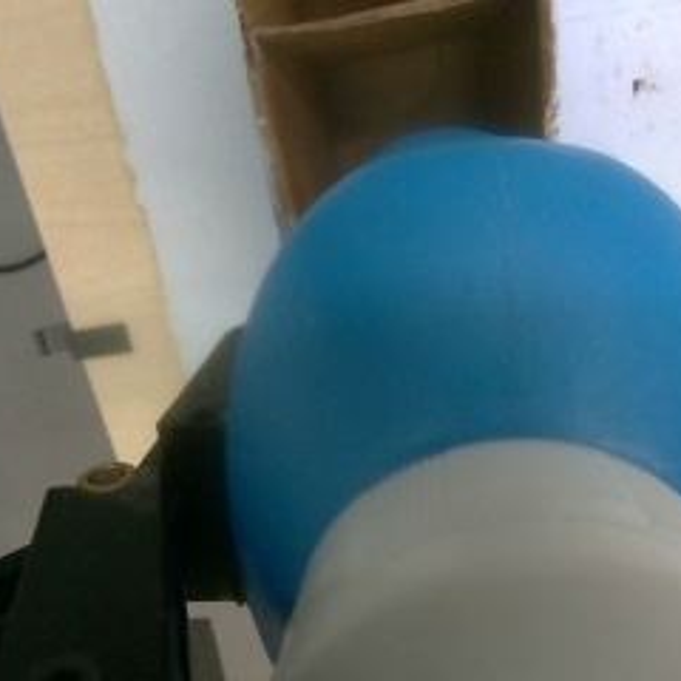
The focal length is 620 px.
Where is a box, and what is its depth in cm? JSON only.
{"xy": [392, 92], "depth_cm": 34.8}
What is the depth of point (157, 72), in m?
0.359
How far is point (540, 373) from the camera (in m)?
0.065
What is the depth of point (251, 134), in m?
0.367
